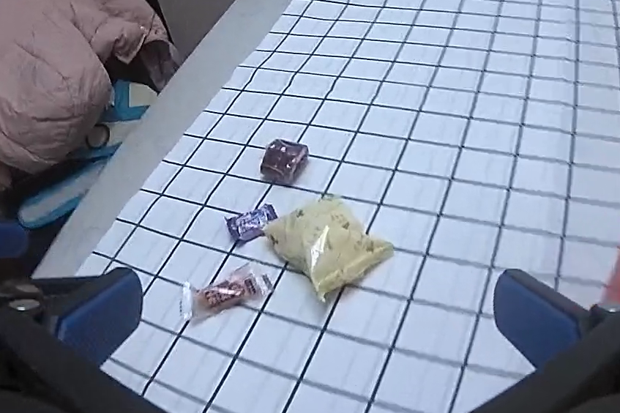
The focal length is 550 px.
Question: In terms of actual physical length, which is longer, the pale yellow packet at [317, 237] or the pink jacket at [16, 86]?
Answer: pink jacket

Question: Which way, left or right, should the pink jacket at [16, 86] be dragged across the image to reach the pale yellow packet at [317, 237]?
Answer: right

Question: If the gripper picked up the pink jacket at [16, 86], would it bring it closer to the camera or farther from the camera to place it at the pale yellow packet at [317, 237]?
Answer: closer

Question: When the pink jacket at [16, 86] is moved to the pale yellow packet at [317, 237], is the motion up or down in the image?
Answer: down

